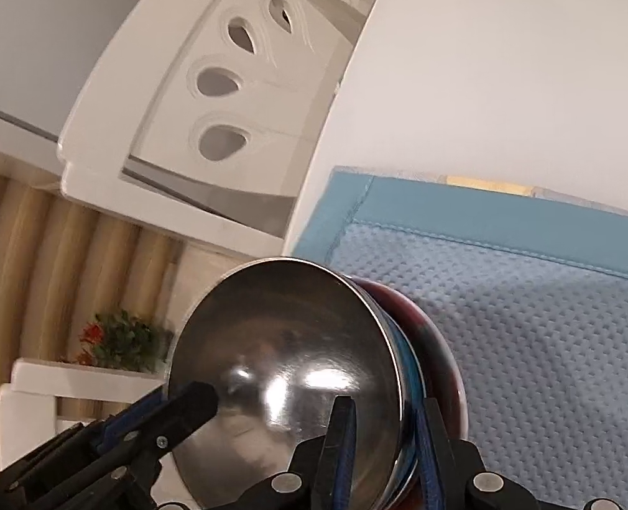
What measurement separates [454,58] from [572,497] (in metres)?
0.275

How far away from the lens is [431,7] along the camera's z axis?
0.874 feet

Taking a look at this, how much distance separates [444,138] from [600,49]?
0.127 meters

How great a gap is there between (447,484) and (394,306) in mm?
82

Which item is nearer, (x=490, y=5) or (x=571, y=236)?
(x=571, y=236)

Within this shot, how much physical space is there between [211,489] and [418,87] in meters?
0.268

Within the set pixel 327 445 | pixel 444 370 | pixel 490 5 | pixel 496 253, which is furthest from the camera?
pixel 490 5

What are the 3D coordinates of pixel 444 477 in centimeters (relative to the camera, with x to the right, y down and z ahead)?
(2.7, 4.7, 6.9)

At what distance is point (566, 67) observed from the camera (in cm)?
18.0

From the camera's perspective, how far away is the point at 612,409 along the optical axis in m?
0.114

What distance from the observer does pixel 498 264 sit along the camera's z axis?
0.165 metres

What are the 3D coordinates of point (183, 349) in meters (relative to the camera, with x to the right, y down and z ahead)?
(-0.057, 0.039, 0.155)

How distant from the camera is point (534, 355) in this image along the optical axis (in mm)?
144

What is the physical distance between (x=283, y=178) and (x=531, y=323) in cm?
26.4

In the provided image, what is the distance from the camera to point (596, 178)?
0.153 meters

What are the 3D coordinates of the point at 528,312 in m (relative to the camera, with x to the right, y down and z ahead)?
(0.095, 0.024, 0.151)

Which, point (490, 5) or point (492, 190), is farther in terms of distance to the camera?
point (490, 5)

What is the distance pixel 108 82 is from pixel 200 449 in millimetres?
282

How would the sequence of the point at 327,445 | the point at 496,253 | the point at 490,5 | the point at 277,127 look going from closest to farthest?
the point at 327,445, the point at 496,253, the point at 490,5, the point at 277,127

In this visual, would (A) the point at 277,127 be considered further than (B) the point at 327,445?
Yes

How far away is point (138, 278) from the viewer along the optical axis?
116.0 cm

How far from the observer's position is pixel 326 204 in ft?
0.793

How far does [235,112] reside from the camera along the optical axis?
1.096 feet
